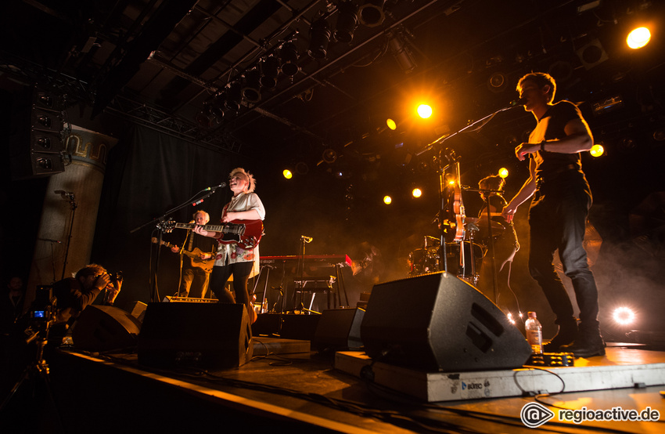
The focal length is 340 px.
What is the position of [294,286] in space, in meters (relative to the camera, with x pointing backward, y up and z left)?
(-8.23, -1.69, 0.93)

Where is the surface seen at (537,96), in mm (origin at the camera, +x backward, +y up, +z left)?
(-2861, 1022, -1747)

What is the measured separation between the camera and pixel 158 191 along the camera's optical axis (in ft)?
28.9

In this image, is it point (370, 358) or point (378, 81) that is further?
point (378, 81)

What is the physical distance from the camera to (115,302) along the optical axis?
25.5 feet

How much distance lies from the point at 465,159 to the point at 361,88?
129 inches

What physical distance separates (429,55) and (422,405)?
703 cm

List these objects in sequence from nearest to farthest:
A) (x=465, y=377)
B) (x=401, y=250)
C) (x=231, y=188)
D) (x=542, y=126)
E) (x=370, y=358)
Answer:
(x=465, y=377) → (x=370, y=358) → (x=542, y=126) → (x=231, y=188) → (x=401, y=250)

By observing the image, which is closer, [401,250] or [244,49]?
[244,49]

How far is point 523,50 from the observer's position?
20.5ft

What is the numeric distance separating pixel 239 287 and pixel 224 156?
7592 millimetres

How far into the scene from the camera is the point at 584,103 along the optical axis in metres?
6.75

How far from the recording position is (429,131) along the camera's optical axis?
791cm

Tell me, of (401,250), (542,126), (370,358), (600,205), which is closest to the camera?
(370,358)

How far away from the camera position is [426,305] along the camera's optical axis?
147 centimetres

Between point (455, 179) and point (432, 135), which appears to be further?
point (432, 135)

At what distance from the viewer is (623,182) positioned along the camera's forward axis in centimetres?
697

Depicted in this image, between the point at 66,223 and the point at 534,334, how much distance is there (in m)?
8.88

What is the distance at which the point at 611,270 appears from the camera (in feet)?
22.3

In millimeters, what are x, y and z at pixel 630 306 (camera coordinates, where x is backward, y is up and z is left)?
(-6457, -1720, -5716)

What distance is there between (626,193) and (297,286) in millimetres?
7231

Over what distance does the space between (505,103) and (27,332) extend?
8.26 m

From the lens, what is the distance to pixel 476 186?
352 inches
